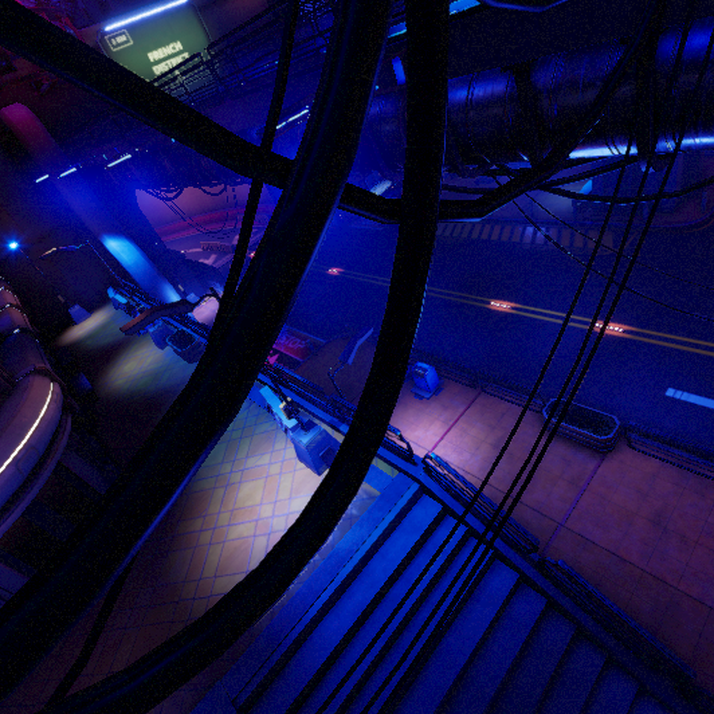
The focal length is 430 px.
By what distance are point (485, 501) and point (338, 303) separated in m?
20.1

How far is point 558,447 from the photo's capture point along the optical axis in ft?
48.2

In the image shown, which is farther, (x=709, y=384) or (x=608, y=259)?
(x=608, y=259)

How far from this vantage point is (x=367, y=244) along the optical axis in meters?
32.7

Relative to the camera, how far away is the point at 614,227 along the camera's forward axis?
2301 centimetres

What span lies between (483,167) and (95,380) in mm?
20868

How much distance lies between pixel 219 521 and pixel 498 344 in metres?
13.8

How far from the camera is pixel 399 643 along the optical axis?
9.25m

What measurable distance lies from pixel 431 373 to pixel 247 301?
17091 millimetres

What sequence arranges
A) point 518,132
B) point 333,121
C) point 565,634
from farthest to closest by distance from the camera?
point 565,634
point 518,132
point 333,121

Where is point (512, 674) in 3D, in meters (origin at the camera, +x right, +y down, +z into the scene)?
(3.20, 6.53, 9.11)

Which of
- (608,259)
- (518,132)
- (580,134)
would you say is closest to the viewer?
(580,134)

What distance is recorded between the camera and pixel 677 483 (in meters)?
12.6

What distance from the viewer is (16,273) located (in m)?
27.0

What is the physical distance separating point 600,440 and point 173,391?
1590 cm

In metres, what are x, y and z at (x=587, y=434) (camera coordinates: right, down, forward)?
(7.33, 2.43, 13.78)

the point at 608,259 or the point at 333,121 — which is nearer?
the point at 333,121

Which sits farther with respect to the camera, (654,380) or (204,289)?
(204,289)

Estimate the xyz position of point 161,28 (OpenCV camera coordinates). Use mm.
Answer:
(-13542, -22829, 28988)

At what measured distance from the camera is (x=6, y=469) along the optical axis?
9789mm

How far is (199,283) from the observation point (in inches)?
1414

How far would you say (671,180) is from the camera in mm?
20924

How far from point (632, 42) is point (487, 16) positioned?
9.06ft
